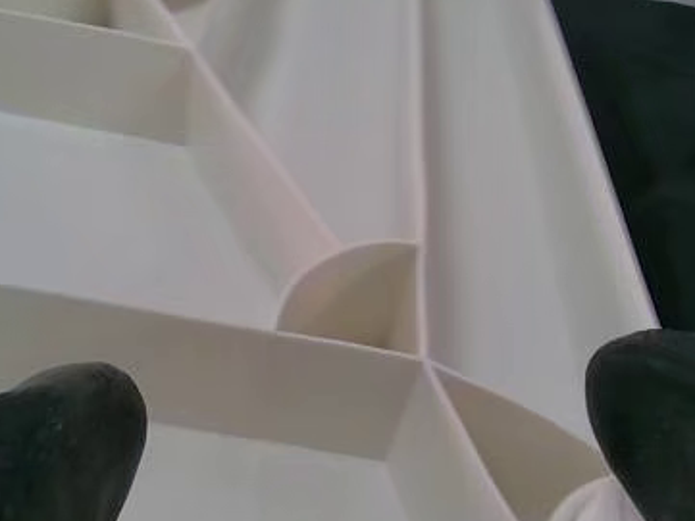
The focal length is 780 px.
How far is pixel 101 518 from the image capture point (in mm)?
86

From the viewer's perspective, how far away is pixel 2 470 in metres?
0.064

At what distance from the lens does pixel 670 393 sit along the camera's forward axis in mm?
81

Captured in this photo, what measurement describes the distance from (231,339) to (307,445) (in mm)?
27

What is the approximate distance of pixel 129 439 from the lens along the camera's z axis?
0.316 feet

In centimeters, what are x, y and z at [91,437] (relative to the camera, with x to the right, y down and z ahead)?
(-2.7, 1.9, 8.0)

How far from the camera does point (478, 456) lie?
5.08 inches

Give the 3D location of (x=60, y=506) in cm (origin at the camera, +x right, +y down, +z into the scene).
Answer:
(-2.7, 2.3, 7.1)

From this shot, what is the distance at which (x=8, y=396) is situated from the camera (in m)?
0.074

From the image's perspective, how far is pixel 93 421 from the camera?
0.266 feet

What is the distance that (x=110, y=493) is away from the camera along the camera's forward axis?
89mm

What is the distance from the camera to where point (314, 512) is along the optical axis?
14.0 cm

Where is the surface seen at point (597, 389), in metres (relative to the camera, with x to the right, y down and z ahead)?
(0.030, 0.015, 0.094)
